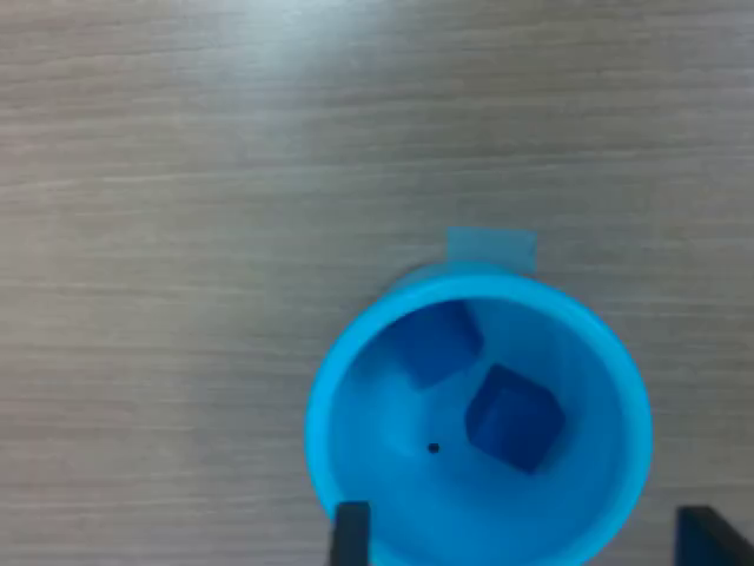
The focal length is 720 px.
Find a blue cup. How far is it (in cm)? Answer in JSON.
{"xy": [404, 400], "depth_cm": 27.7}
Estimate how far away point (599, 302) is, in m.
0.27
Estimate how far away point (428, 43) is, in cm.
25.8
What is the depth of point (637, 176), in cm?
26.4
